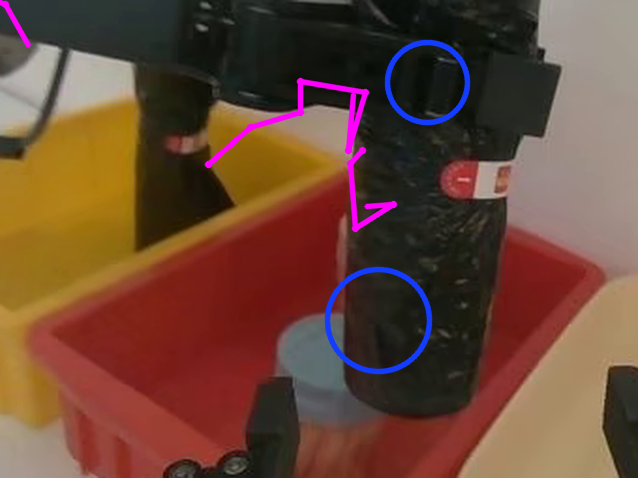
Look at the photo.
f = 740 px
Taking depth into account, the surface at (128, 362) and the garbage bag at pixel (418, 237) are twenty-one centimetres apart.
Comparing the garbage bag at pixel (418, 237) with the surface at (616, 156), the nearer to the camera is the garbage bag at pixel (418, 237).
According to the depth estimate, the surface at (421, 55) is seventeen centimetres from the camera.
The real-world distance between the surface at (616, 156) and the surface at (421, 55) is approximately twenty-six centimetres.
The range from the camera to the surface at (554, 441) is thirty-seven centimetres.
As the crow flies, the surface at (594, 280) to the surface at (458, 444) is sixteen centimetres.
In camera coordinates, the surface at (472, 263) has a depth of twenty-one centimetres.
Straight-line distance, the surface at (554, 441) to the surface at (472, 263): twenty centimetres.
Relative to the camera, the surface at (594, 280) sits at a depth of thirty-nine centimetres.
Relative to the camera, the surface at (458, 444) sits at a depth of twenty-eight centimetres.
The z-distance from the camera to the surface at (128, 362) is thirty-seven centimetres.
